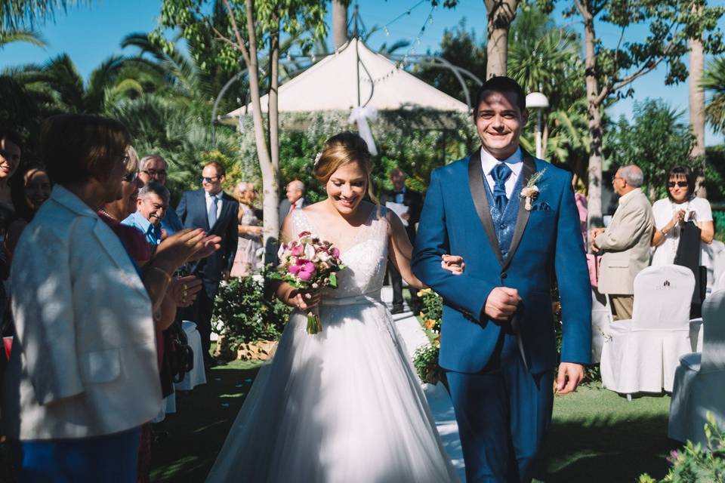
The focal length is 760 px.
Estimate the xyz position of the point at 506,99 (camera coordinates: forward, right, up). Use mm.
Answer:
(3316, 629, 623)

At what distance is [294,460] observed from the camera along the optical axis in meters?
3.95

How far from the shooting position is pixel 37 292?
7.68ft

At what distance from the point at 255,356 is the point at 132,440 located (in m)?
6.52

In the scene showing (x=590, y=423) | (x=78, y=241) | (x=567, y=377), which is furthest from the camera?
(x=590, y=423)

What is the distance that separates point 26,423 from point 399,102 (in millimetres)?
14607

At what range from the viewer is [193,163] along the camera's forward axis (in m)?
24.4

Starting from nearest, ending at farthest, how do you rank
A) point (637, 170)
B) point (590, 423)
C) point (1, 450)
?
point (1, 450) < point (590, 423) < point (637, 170)

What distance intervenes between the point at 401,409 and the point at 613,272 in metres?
4.94

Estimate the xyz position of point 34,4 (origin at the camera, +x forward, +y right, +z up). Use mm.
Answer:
(9180, -3973, 2876)

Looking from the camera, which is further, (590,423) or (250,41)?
(250,41)

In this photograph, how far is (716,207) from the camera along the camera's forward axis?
86.3 feet

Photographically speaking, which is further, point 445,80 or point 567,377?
point 445,80

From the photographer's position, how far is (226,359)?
9.08m

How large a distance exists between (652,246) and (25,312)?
776 cm

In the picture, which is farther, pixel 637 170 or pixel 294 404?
pixel 637 170

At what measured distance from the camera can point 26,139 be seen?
15250mm

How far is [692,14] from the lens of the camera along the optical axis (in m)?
12.9

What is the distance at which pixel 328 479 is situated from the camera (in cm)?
386

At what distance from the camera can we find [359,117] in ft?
48.7

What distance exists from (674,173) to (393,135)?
9.89 meters

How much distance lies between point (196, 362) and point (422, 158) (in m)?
12.0

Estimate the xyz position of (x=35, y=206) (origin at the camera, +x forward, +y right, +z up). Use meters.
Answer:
(5.06, -2.19, 0.23)
